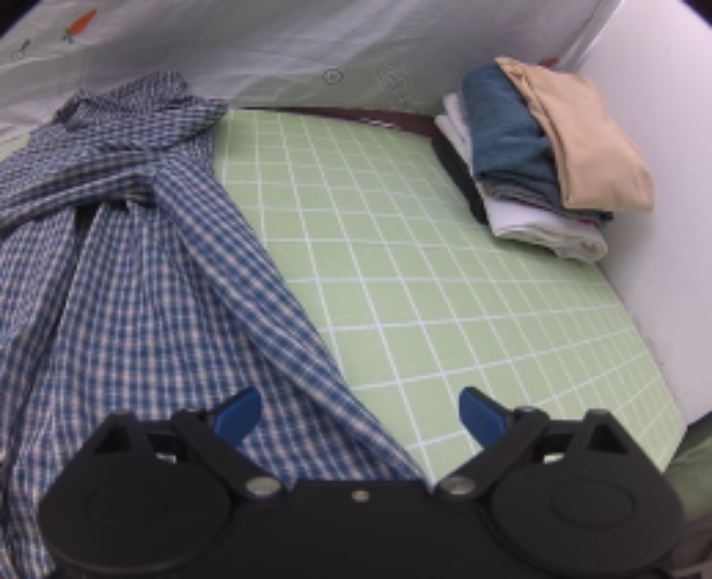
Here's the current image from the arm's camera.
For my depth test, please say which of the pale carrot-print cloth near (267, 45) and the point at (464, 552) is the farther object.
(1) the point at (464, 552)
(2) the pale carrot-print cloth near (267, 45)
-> 2
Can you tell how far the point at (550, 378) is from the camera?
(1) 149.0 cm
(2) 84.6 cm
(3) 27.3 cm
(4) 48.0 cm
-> 3
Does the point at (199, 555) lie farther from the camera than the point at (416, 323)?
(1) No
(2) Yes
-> 1
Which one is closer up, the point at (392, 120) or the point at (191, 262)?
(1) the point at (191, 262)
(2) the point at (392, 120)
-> 1
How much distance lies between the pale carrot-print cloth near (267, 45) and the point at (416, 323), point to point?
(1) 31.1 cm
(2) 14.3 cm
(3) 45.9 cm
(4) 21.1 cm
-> 3
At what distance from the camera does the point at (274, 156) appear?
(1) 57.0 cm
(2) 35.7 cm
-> 2
